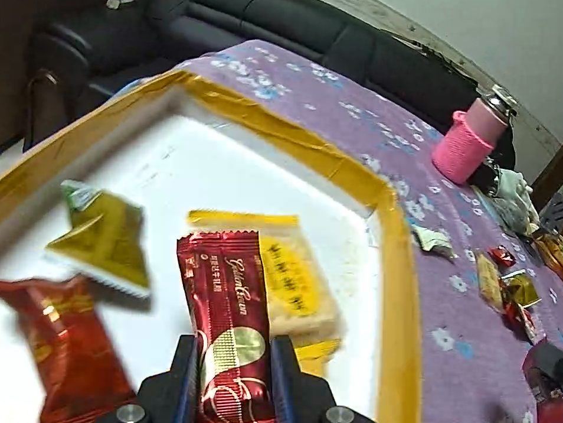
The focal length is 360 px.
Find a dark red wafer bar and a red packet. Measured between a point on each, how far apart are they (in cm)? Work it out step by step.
Dark red wafer bar: at (228, 315), depth ≈ 12.2 cm
Red packet: at (64, 339), depth ≈ 11.8 cm
Offset across the image ≈ 6.0 cm
Depth offset = 12.2 - 11.8 = 0.4 cm
Distance = √(offset across the image² + depth offset²) = √(6.0² + 0.4²) = 6.0 cm
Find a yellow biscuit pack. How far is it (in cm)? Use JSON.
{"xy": [295, 292], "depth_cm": 19.8}
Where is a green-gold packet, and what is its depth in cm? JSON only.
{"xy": [100, 244], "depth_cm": 16.0}
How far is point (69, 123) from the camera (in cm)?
113.7
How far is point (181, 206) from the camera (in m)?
0.234
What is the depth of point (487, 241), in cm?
41.8
